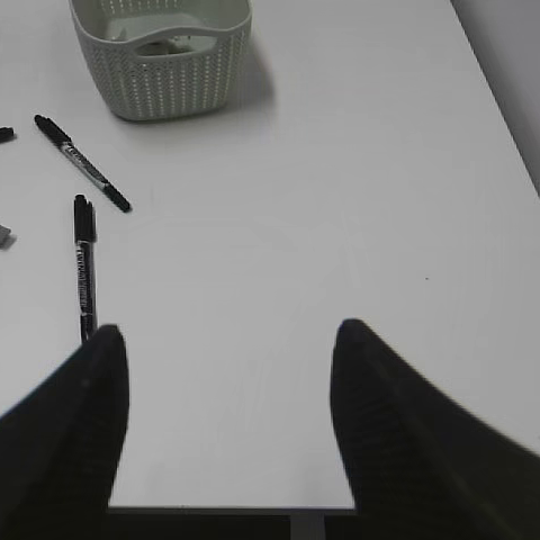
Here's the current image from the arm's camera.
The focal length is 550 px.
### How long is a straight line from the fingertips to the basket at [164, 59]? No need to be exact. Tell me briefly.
Right now, the basket at [164, 59] is 38 centimetres from the gripper tips.

